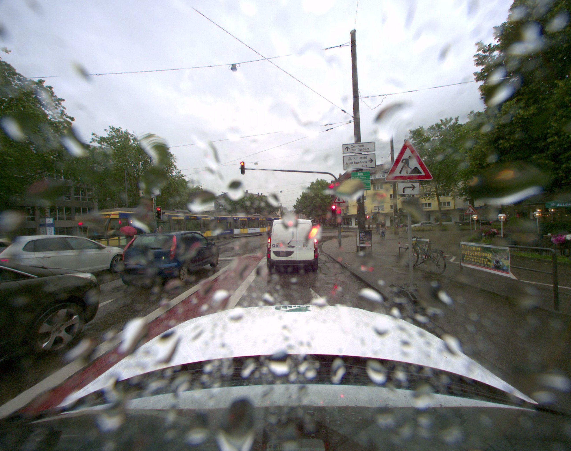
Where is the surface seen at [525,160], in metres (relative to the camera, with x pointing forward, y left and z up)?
(13.50, -14.90, 3.98)

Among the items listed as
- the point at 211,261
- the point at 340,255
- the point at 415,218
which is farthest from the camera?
the point at 415,218

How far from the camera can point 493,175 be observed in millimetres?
18071

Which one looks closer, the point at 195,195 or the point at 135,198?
the point at 135,198

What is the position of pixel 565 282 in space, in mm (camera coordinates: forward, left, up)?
(6286, -8119, -1696)

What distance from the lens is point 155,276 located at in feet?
17.9

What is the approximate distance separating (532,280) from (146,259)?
1138cm

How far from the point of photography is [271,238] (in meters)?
7.02

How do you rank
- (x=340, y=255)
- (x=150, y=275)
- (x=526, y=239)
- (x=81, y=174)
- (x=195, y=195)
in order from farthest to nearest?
(x=195, y=195), (x=81, y=174), (x=526, y=239), (x=340, y=255), (x=150, y=275)

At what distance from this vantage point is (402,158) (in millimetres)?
3843

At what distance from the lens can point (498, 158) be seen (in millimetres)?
15067

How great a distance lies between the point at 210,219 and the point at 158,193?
34.2ft

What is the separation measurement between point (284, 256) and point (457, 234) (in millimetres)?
25185

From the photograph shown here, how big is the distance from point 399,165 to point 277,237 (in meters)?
4.23

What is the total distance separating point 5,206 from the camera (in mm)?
32545

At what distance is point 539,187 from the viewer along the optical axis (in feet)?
45.7

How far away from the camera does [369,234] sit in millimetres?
11533

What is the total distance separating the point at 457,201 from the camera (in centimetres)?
5051

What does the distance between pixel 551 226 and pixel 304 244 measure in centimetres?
2005

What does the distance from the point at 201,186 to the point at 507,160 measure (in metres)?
79.1

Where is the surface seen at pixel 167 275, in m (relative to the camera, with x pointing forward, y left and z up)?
(5.57, 3.19, -1.31)

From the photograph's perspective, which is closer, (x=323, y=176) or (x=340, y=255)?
(x=340, y=255)

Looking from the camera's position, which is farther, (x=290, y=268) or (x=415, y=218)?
(x=415, y=218)
